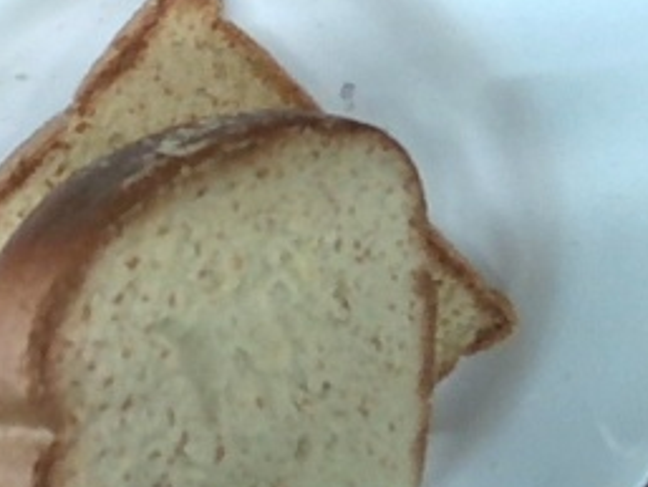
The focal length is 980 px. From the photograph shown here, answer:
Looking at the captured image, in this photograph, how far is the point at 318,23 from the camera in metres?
0.224

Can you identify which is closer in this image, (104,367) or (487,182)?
(104,367)

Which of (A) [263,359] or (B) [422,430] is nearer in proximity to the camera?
(A) [263,359]

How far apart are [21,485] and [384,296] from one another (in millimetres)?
77

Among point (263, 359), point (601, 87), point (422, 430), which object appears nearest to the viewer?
point (263, 359)

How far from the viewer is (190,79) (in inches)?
8.23

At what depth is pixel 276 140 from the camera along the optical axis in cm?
15.6

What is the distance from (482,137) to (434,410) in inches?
2.74

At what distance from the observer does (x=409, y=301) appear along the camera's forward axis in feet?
0.616

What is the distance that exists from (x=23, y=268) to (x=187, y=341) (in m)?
0.028

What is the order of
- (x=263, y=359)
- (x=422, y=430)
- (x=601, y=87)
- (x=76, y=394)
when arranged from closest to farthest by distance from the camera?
(x=76, y=394)
(x=263, y=359)
(x=422, y=430)
(x=601, y=87)

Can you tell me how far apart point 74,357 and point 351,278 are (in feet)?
0.194

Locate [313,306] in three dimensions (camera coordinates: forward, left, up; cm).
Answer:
(16.7, 0.2, -1.1)

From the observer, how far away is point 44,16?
208mm

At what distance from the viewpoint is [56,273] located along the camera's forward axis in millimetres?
129

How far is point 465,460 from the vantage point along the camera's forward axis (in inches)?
10.30

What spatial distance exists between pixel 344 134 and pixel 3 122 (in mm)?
92

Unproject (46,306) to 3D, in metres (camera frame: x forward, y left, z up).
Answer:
(0.127, 0.037, -0.009)

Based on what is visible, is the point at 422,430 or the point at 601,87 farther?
the point at 601,87

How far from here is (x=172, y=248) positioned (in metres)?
0.141

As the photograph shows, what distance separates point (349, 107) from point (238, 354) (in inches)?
3.86

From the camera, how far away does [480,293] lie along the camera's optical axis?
244 mm

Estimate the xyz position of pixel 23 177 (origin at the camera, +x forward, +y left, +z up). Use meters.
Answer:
(0.206, 0.065, 0.014)
